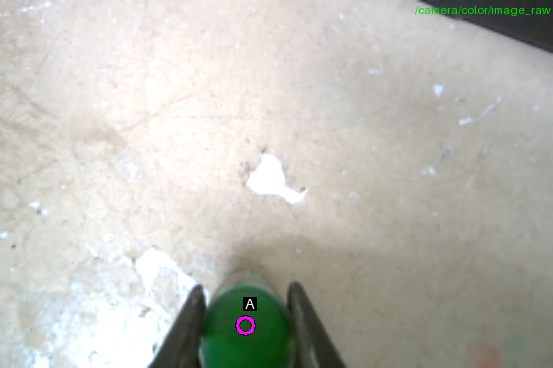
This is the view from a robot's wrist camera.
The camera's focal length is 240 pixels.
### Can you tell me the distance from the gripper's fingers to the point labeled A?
about 1.8 centimetres

